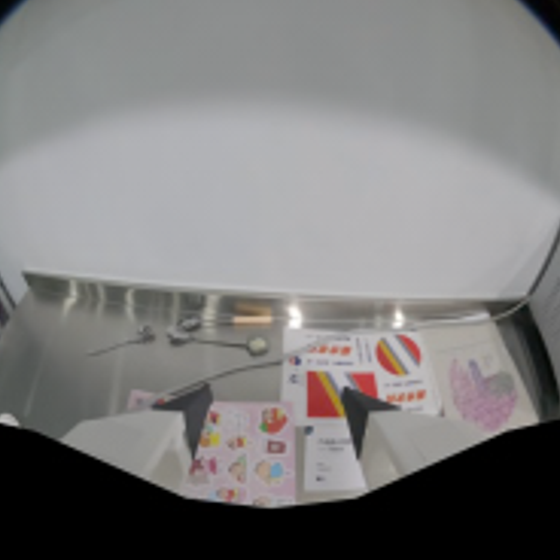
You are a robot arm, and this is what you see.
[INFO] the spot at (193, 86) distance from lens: 21.3 cm
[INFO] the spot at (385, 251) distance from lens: 35.0 cm
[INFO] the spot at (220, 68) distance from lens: 20.2 cm
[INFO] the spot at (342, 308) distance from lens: 40.1 cm
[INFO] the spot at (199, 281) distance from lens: 38.5 cm
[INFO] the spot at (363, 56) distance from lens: 18.9 cm
